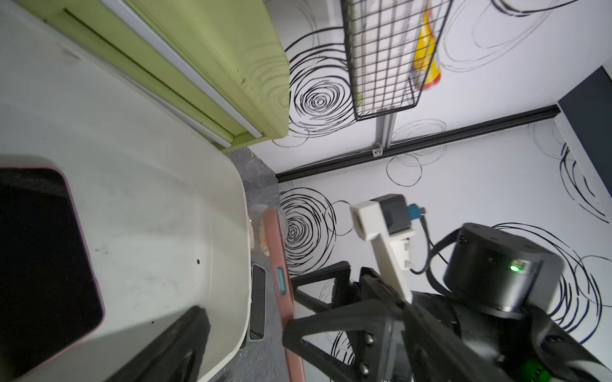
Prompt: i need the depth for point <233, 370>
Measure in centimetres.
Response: 38.8 cm

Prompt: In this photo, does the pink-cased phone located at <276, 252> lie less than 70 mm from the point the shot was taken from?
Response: No

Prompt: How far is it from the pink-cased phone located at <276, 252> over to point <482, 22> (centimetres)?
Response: 53.8 cm

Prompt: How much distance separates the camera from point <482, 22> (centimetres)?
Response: 39.4 cm

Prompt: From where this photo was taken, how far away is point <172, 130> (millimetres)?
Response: 268 mm

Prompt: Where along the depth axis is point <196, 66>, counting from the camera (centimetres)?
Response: 21.6 cm

